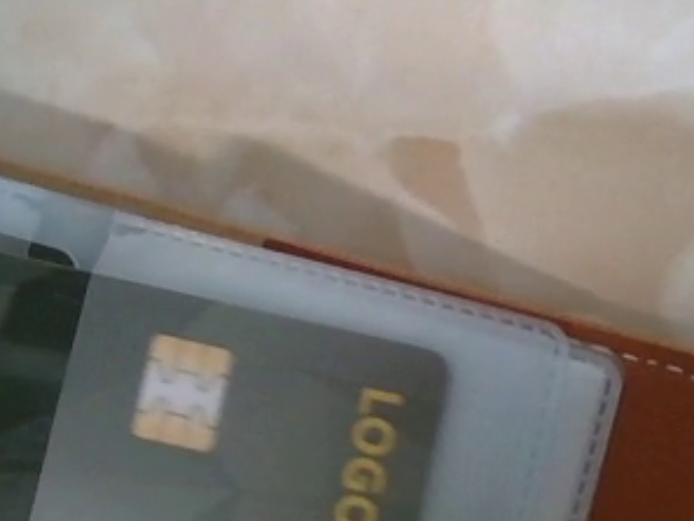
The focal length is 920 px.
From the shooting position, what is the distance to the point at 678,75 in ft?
0.313

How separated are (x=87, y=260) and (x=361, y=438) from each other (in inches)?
1.42

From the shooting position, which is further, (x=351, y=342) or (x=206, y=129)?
(x=206, y=129)

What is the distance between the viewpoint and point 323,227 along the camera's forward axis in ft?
0.368

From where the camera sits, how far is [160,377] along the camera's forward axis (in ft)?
0.321

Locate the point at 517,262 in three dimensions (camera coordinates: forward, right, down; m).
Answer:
(0.102, 0.019, 0.000)

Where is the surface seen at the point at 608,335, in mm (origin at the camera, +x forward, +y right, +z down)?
(94, 27, 8)

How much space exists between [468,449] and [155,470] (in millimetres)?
33

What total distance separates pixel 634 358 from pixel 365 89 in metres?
0.045

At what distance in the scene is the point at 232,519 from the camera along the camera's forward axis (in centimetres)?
9.5

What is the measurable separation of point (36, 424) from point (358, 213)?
43 mm

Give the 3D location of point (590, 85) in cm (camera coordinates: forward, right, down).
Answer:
(9.9, 2.7, -1.9)

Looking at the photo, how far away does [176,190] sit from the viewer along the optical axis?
12.1 cm

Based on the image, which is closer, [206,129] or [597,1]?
[597,1]

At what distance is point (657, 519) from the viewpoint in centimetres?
8.9

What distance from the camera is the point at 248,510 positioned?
95 mm

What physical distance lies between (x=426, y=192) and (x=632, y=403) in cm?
3.4

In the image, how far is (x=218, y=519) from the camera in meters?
0.095

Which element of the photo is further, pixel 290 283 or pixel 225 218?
pixel 225 218

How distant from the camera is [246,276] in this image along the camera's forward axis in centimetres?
9.8

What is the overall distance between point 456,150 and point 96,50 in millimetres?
54
